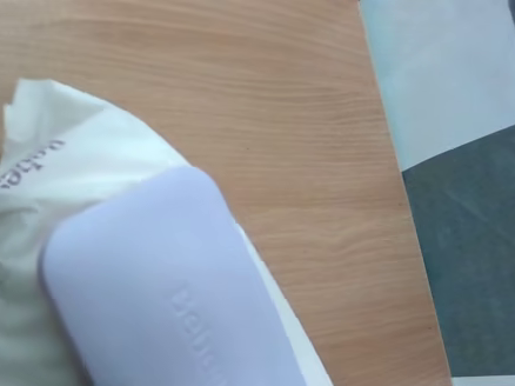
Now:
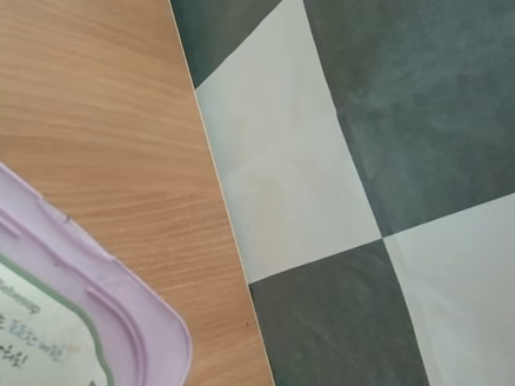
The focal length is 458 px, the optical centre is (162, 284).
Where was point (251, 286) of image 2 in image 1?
[403, 173]
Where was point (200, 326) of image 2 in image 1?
[362, 197]
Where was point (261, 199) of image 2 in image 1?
[419, 94]
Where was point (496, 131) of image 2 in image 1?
out of view
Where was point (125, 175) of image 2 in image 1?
[304, 72]
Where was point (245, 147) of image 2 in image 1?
[405, 48]
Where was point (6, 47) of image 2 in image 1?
out of view
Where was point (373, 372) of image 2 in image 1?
out of view
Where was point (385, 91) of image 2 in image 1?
out of view
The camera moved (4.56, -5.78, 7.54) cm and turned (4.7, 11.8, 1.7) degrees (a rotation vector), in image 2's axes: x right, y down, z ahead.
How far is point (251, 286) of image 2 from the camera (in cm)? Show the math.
Same point in image 1: (403, 173)
Lens distortion: small
Corrected for the turn = (403, 173) rotated by (-4.7, -11.8, -1.7) degrees = (288, 214)
Parallax in y = 214 − 286 = -72 px
Pixels from centre = 214 − 284 = -70 px
Depth = (focal length × move down − pixels from centre × move ahead) ÷ parallax = (458 × (-5.78) − (-70) × 7.54) ÷ (-72) = (-2647.24 − (-527.8)) ÷ (-72) = -2119.44 ÷ (-72) = 29.4 cm
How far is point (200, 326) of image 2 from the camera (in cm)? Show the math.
Same point in image 1: (362, 197)
Lens distortion: small
Corrected for the turn = (362, 197) rotated by (-4.7, -11.8, -1.7) degrees = (254, 236)
Parallax in y = 236 − 326 = -90 px
Pixels from centre = 236 − 284 = -48 px
Depth = (focal length × move down − pixels from centre × move ahead) ÷ parallax = (458 × (-5.78) − (-48) × 7.54) ÷ (-90) = (-2647.24 − (-361.92)) ÷ (-90) = -2285.32 ÷ (-90) = 25.4 cm
